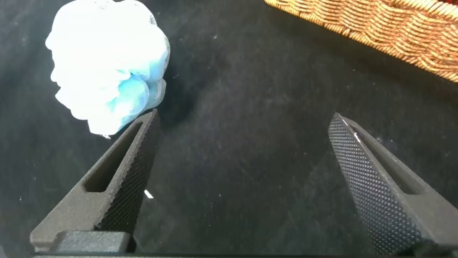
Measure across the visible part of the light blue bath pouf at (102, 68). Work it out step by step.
Actual size ~ 11.5 cm
Opposite edges: (53, 68), (166, 68)
Apparent size = 166 - 53 = 113 px
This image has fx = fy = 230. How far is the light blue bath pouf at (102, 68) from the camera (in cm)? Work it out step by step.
Distance from the camera = focal length * actual size / apparent size = 230 * 11.5 / 113 = 23.4 cm
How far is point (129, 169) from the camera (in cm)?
8.8
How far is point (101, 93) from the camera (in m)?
0.231
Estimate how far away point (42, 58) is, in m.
0.406
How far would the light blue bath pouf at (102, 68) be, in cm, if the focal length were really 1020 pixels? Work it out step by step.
Distance from the camera = focal length * actual size / apparent size = 1020 * 11.5 / 113 = 103.8 cm
